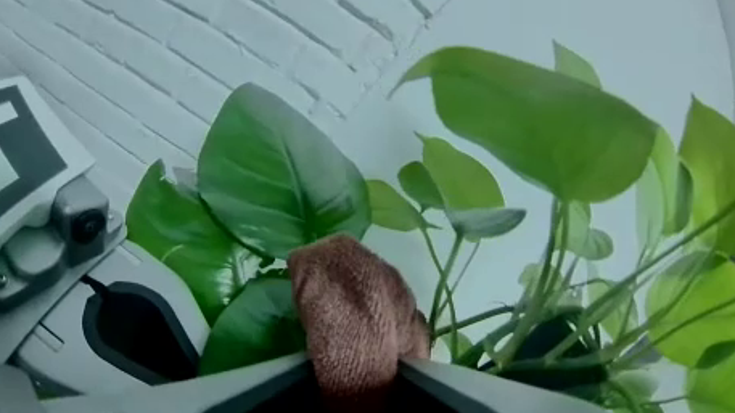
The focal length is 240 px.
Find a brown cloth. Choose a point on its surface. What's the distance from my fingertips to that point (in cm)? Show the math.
Where the fingertips would meet: at (343, 345), depth ~ 10.7 cm
Brown cloth: at (361, 317), depth ~ 8.6 cm
Ahead = object depth - fingertip depth = 8.6 - 10.7 = -2.1 cm
Right of the fingertips ~ 0.8 cm
Down from the fingertips ~ -2.1 cm
Total distance = sqrt(ahead**2 + right**2 + down**2) = sqrt((-2.1)**2 + 0.8**2 + (-2.1)**2) = 3.1 cm
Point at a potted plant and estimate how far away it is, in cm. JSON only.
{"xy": [271, 185], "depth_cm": 15.9}
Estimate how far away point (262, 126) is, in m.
0.171
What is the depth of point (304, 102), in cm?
31.9
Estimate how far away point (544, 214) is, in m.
0.426
